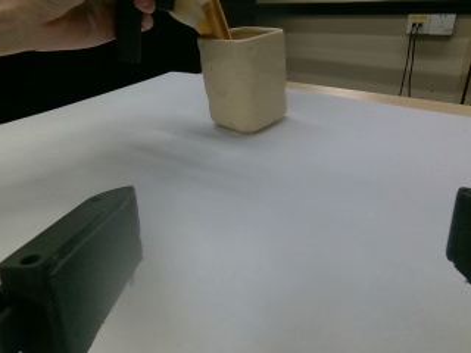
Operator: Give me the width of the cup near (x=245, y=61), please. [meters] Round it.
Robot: 0.09m.
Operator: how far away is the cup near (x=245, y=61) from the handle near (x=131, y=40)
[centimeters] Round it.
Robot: 12cm.
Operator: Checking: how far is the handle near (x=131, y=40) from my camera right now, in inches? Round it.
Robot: 13in.
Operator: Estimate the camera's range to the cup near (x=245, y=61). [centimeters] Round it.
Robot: 34cm.
